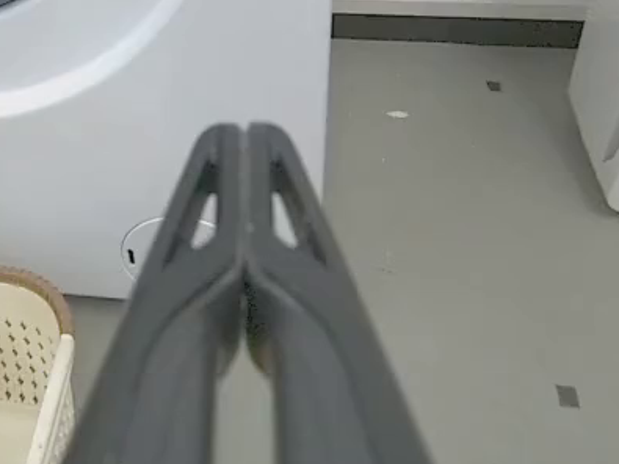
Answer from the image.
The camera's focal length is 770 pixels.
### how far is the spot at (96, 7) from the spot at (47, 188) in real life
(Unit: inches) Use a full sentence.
The distance of the spot at (47, 188) from the spot at (96, 7) is about 6.8in.

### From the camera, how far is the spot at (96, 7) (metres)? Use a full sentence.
The z-distance from the camera to the spot at (96, 7) is 0.505m.

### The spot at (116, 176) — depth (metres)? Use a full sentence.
From where the picture was taken, the spot at (116, 176) is about 0.595m away.

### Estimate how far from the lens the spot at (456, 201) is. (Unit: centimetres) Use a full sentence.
Seen from the camera, the spot at (456, 201) lies at a depth of 85.8cm.

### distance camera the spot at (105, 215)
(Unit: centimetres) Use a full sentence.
The z-distance from the camera to the spot at (105, 215) is 62.7cm.

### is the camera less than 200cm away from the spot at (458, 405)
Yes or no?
yes

